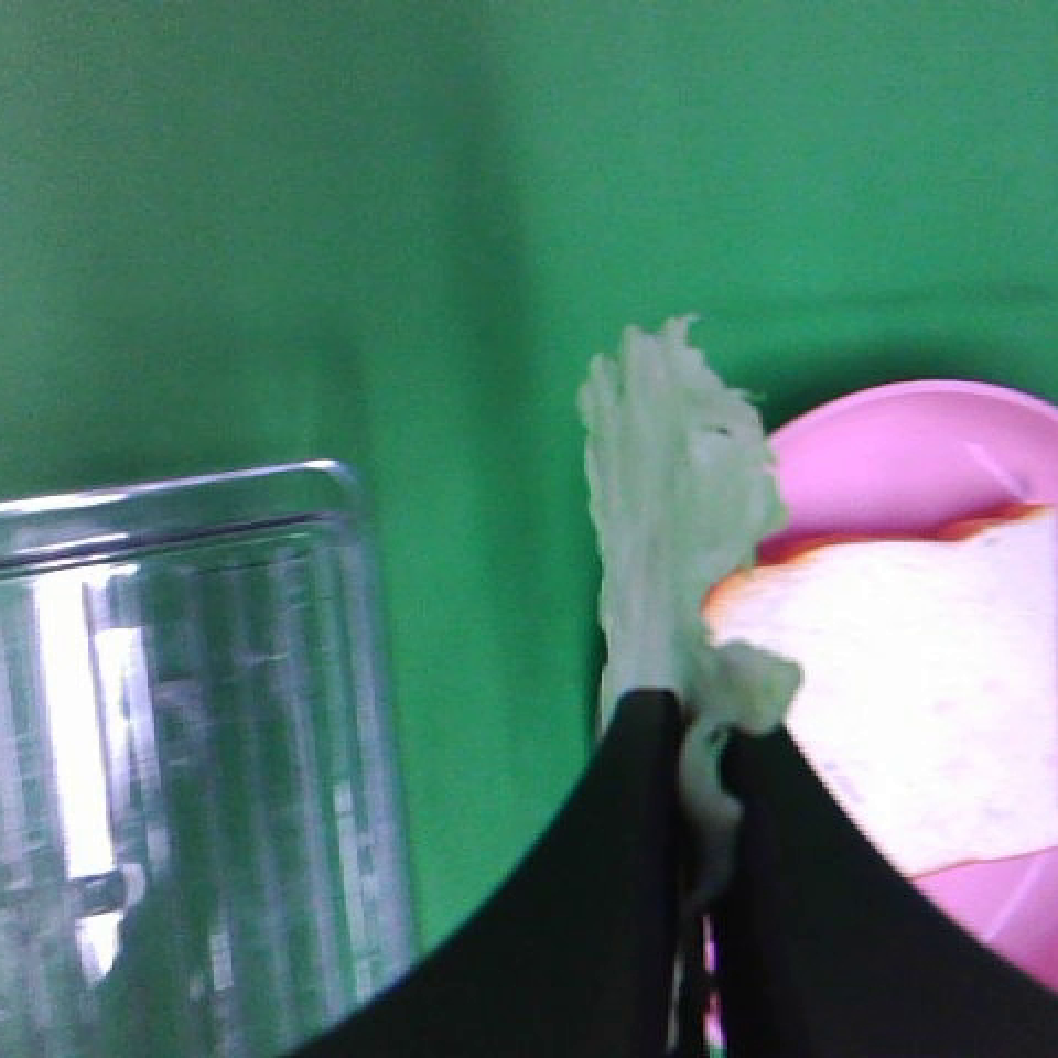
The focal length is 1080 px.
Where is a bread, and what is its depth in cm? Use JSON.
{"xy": [924, 717], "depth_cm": 32.6}
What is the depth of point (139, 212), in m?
0.270
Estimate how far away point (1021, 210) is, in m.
0.366
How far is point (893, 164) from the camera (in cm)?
34.7
